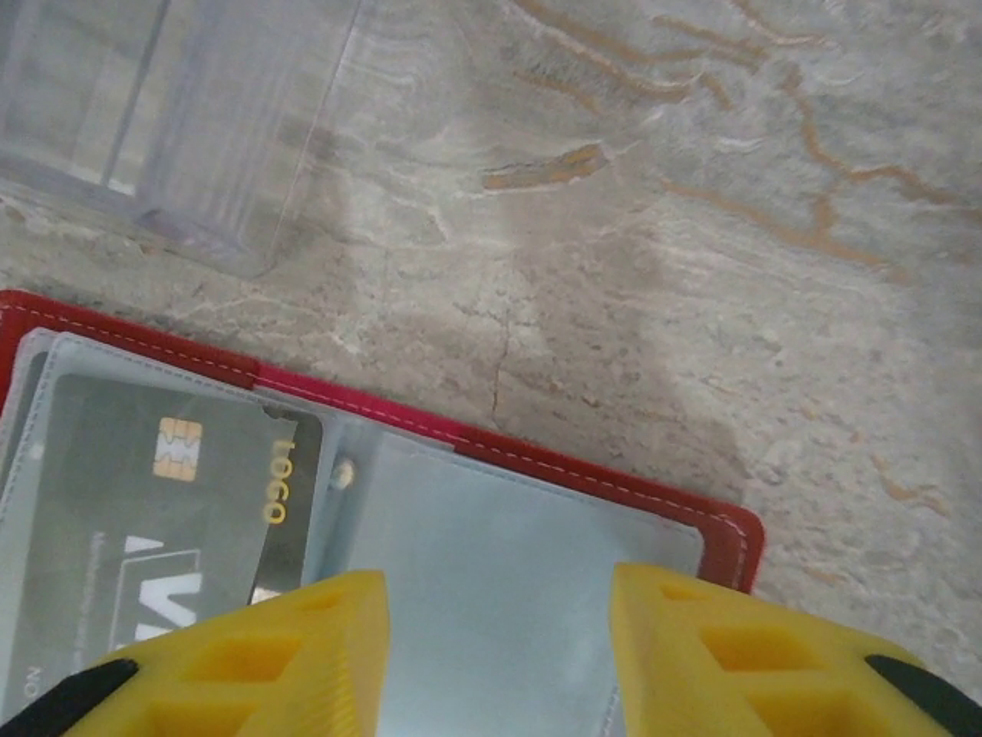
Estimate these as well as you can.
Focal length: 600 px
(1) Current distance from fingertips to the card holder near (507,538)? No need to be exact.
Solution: 1 inch
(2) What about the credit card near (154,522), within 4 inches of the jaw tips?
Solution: Yes
